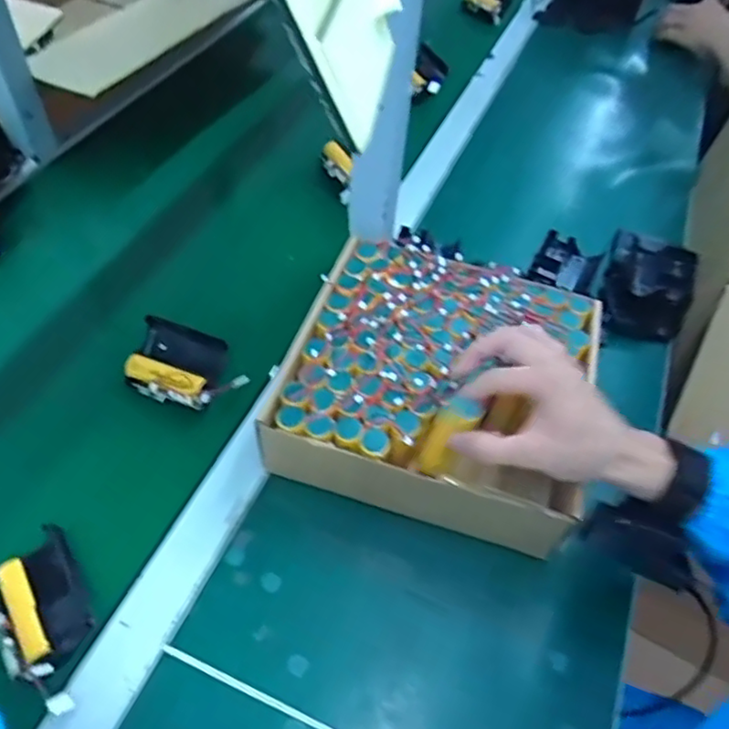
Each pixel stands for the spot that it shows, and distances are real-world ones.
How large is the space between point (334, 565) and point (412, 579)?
2.35 inches

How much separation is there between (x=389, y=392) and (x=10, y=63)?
57.5 centimetres

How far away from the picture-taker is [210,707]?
0.414m

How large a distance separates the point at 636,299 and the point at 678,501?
30.9 centimetres

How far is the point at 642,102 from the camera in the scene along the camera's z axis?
37.84 inches

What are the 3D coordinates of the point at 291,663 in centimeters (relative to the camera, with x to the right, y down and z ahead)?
(-5.0, 20.5, 42.8)

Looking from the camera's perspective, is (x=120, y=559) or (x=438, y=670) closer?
(x=438, y=670)

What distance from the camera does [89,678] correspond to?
410 mm

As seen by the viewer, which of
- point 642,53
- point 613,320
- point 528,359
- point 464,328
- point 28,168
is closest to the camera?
point 528,359

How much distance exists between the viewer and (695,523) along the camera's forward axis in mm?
403

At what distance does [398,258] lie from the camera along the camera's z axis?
0.577 metres

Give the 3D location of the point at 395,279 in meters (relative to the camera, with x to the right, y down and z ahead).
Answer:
(0.027, -0.076, 0.561)

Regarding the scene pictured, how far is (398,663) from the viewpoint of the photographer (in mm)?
435

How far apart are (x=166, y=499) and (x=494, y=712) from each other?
0.721 m

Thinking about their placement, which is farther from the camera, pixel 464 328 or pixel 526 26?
pixel 526 26

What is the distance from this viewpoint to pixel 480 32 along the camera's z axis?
112.3 centimetres

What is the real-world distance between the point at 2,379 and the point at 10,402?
36mm

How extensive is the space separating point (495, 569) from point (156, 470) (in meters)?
0.685

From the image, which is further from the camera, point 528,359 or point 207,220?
point 207,220

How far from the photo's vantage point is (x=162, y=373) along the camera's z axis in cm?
54.6

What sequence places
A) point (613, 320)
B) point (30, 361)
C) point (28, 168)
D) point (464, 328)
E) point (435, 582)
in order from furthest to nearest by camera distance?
point (30, 361)
point (28, 168)
point (613, 320)
point (464, 328)
point (435, 582)

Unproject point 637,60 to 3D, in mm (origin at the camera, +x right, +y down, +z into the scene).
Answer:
(454, -506, 1042)

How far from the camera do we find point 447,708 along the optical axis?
0.421 metres
